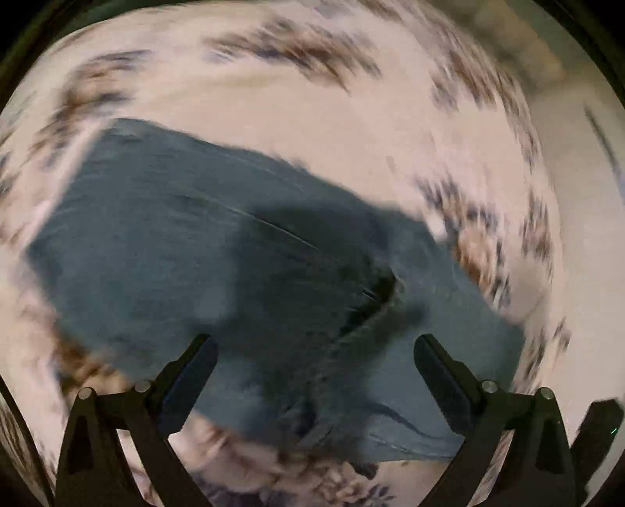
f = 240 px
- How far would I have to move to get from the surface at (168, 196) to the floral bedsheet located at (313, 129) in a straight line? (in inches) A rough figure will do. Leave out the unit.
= 6
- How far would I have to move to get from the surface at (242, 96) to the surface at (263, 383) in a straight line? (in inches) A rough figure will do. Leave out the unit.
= 12
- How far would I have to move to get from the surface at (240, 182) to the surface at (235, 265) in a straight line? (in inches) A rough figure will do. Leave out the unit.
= 3
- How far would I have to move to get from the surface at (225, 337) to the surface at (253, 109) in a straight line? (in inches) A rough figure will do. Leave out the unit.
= 9
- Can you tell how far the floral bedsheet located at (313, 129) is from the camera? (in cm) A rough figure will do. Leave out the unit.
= 23
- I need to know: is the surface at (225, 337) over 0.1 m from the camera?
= yes
